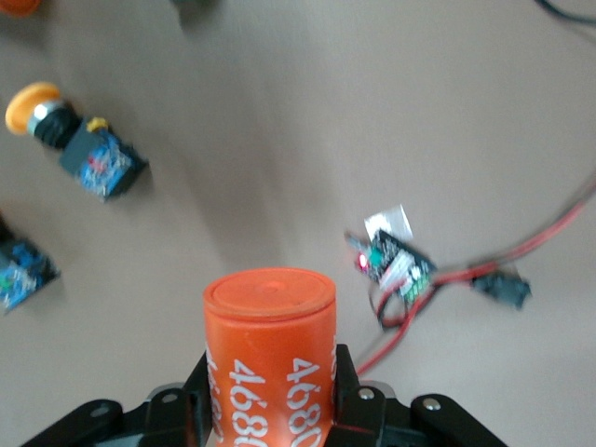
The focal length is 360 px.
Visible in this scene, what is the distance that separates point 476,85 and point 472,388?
0.236 metres

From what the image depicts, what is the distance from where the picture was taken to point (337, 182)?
259 mm

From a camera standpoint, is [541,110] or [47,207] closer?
[541,110]

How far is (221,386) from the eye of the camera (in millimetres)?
113

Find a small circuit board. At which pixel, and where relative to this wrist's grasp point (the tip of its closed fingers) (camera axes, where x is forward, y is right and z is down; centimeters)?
[397,265], offset (9.5, 7.9, -3.5)

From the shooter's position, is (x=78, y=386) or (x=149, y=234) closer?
(x=149, y=234)

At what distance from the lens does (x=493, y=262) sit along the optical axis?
269 millimetres

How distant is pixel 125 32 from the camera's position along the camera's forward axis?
24.1 centimetres

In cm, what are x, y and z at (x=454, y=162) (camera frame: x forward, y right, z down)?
(25.4, 10.9, -4.6)

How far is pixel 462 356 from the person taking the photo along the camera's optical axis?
0.288m

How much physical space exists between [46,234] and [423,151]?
289 mm

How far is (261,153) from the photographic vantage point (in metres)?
0.256

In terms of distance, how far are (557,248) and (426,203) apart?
0.346ft

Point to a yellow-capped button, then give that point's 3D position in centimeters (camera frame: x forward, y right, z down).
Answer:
(74,139), at (23.0, -14.6, -5.7)

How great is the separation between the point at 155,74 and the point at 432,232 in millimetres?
226

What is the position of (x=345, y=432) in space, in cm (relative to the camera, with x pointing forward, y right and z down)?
(9.0, 1.1, 5.1)

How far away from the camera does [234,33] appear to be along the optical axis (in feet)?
0.784

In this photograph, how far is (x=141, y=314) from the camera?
0.287 m

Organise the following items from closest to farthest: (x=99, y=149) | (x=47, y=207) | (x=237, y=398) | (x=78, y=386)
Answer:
(x=237, y=398) < (x=99, y=149) < (x=47, y=207) < (x=78, y=386)
